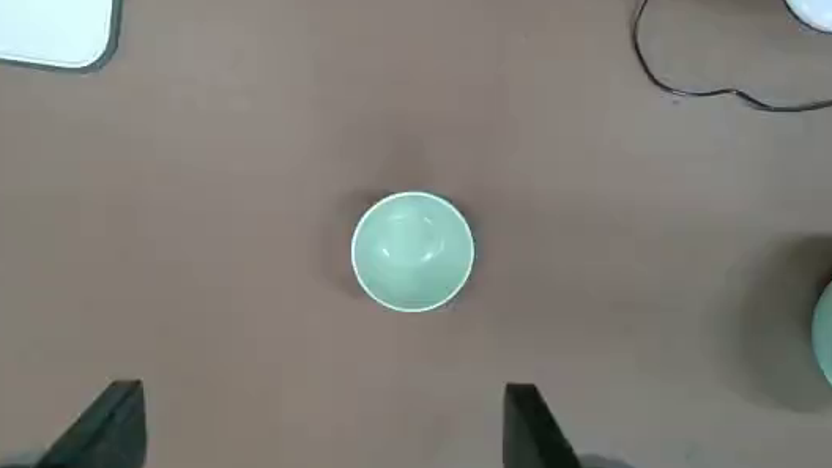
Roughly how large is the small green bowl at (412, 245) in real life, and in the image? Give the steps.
True size ≈ 12.2 cm
Edges: (352, 252), (473, 252)
Size in pixels = 473 − 352 = 121 px
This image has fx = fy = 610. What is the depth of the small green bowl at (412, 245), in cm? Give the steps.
Depth = focal length × true size / size in pixels = 610 × 12.2 / 121 = 61.5 cm
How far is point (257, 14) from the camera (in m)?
0.628
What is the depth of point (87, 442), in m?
0.112
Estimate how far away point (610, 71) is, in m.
0.635
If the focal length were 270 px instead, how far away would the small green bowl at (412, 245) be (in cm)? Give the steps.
Depth = focal length × true size / size in pixels = 270 × 12.2 / 121 = 27.2 cm
